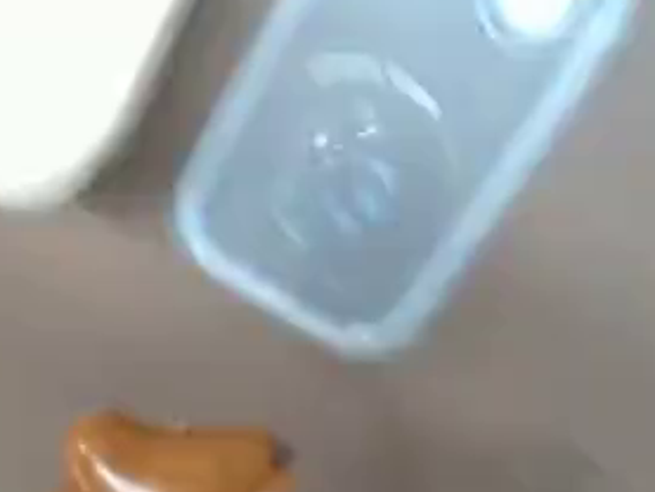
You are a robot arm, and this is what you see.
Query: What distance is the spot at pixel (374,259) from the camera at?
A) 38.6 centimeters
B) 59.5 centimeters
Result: A
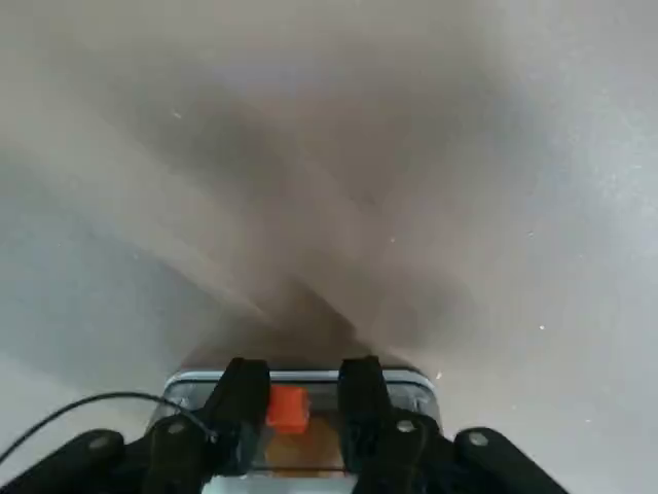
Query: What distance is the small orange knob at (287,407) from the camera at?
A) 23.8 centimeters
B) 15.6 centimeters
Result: B
